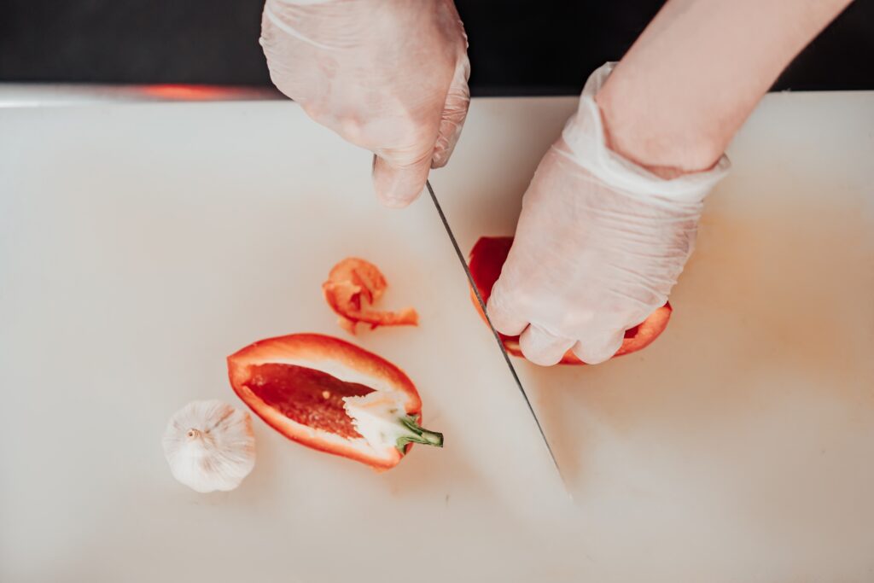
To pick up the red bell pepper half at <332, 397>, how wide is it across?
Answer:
Probably around 6.3 cm.
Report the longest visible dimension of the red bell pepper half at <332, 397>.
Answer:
I make the red bell pepper half at <332, 397> about 13.0 cm.
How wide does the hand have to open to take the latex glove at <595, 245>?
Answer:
Around 8.8 cm across.
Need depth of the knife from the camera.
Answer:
Its depth is about 55.8 cm.
